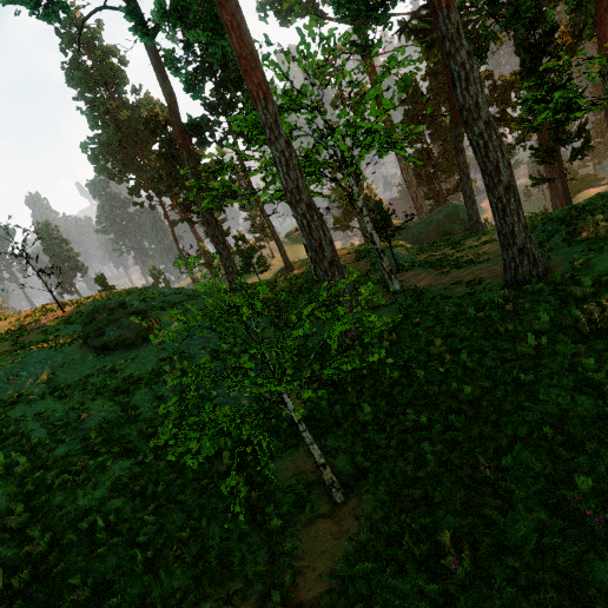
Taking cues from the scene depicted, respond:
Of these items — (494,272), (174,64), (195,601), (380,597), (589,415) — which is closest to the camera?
(380,597)

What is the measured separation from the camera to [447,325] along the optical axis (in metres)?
12.8

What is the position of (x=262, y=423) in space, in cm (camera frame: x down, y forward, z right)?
(352, 1095, -124)

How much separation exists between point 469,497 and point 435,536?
1027mm

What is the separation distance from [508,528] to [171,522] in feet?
20.8

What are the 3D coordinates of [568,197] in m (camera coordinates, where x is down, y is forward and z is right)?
(-8.73, 31.76, 21.70)

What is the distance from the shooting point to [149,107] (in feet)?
172

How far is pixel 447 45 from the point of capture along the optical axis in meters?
12.0

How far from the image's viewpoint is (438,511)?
6.52 metres

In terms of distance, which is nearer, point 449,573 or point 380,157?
point 449,573

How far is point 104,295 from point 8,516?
66.1 feet

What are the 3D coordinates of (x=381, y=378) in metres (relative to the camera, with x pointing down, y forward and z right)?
(2.20, 11.03, 2.24)

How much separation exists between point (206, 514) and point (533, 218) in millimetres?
24909

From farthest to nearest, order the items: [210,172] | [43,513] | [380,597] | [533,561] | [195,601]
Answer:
[210,172]
[43,513]
[195,601]
[380,597]
[533,561]

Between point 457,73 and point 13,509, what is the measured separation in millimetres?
16690

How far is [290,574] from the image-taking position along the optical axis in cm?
648

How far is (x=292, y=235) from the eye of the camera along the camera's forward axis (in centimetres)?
7356

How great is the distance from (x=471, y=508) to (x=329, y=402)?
546 cm

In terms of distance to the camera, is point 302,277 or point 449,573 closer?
point 449,573

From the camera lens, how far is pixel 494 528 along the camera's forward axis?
594cm

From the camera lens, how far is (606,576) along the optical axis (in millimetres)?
4803

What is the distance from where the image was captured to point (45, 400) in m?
13.0

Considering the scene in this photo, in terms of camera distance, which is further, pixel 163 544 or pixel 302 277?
pixel 302 277
